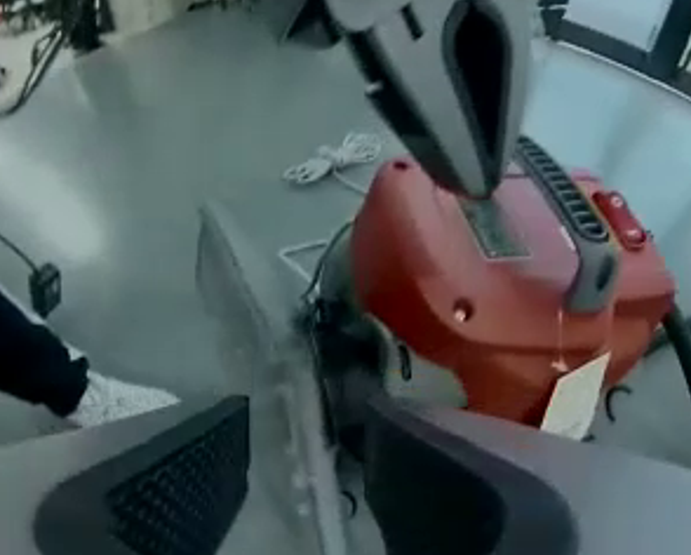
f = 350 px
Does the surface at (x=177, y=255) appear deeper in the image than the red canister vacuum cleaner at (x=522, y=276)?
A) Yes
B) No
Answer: A) Yes
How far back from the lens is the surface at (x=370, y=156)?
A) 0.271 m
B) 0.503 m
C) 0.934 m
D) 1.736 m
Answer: C) 0.934 m
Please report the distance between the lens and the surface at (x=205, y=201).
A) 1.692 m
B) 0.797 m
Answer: B) 0.797 m
